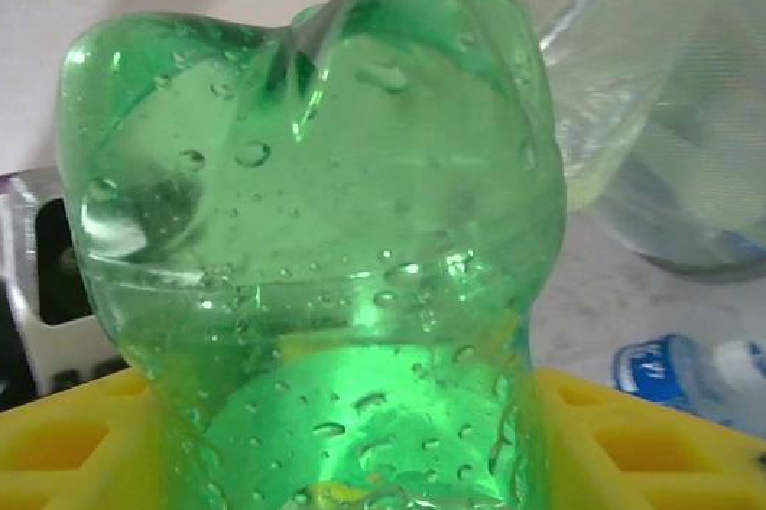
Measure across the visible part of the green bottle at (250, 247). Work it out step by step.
True size: about 6.3 cm
Edges: (77, 247), (558, 247)
Size in pixels = 558 - 77 = 481 px
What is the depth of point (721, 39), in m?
0.331
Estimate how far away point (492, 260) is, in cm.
7.0
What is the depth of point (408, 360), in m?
0.066
